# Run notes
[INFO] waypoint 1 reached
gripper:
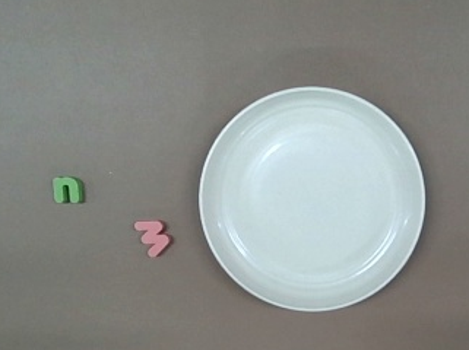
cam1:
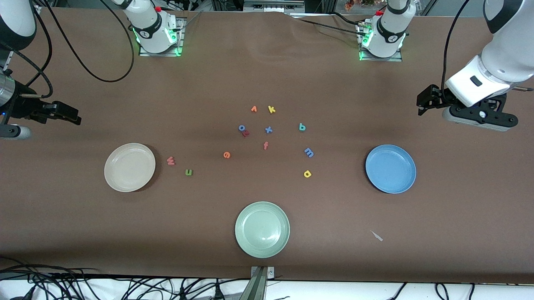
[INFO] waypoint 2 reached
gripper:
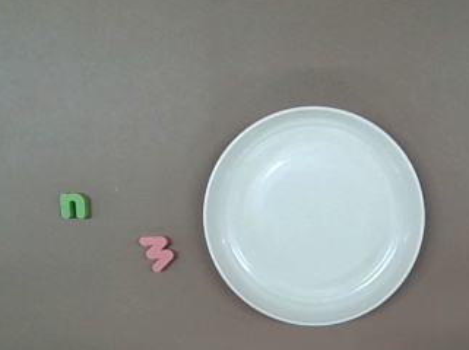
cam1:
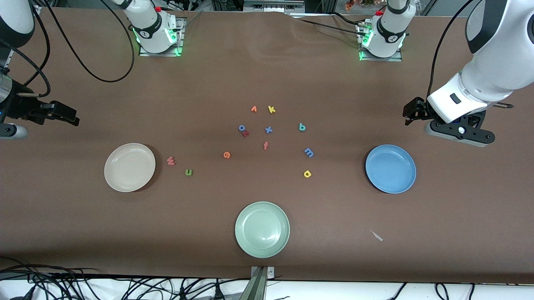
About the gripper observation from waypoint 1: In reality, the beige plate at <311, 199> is 7.8 in wide.
